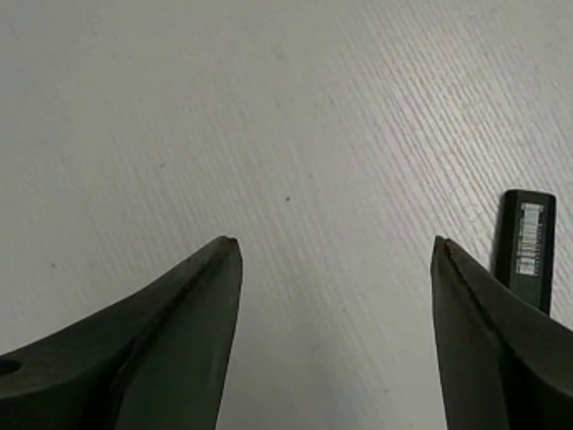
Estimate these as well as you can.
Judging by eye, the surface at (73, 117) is 13 inches from the camera.
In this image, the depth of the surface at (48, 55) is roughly 13 inches.
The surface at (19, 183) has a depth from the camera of 13 inches.
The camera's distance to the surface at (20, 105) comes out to 13 inches.
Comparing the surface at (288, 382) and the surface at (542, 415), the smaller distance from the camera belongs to the surface at (542, 415).
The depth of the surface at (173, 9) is 13 inches.
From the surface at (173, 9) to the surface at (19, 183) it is 4 inches.
